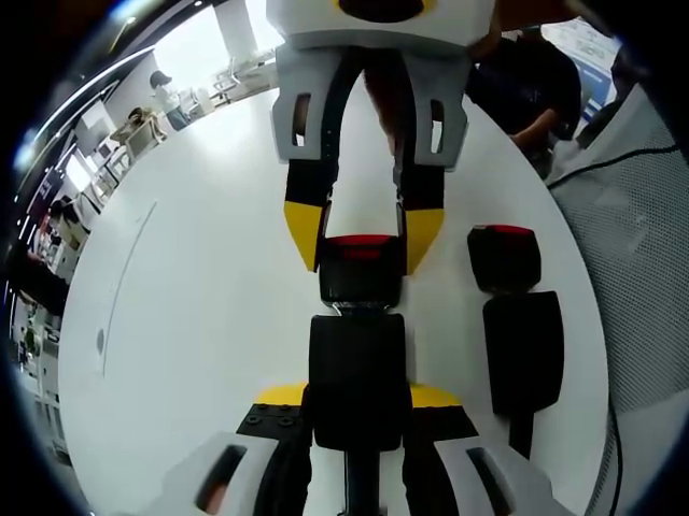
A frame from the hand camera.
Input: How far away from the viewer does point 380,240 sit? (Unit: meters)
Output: Point 380,240 sits about 0.138 meters away.
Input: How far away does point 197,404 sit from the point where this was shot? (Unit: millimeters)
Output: 123 millimeters from the camera.
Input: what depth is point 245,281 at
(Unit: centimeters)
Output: Around 16.6 centimeters.
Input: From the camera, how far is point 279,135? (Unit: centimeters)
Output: 9.7 centimeters.
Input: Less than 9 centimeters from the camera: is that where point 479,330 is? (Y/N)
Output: N.
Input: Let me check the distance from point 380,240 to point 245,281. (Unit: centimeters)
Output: Around 10.9 centimeters, point to point.
